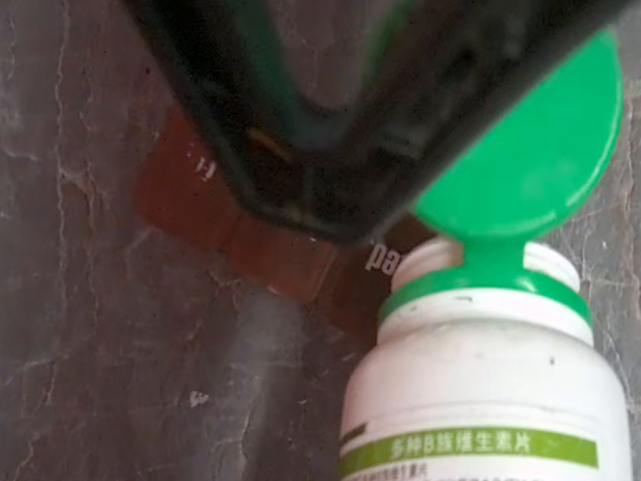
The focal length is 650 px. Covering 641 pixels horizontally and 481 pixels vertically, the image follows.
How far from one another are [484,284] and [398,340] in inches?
0.63

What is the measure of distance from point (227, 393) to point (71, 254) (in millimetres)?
64

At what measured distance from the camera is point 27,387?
222mm

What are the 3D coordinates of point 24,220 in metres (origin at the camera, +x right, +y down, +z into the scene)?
(-0.086, -0.003, 0.231)

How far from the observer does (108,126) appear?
22.6 centimetres

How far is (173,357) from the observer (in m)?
0.21

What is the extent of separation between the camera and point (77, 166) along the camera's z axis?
0.747 feet

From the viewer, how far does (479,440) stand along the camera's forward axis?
8.4 cm

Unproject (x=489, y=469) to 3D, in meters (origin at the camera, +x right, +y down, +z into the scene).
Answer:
(0.022, 0.029, 0.082)

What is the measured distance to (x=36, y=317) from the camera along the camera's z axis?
0.736 ft

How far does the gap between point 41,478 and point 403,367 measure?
6.32 inches

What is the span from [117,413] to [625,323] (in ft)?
0.50

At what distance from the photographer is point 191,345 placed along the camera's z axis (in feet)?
0.67

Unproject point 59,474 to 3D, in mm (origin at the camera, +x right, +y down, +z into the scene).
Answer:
(-76, 68, 214)

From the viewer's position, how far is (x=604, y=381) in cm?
9.3

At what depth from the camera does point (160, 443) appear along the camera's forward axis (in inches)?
8.02

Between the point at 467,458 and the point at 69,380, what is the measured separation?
6.42 inches
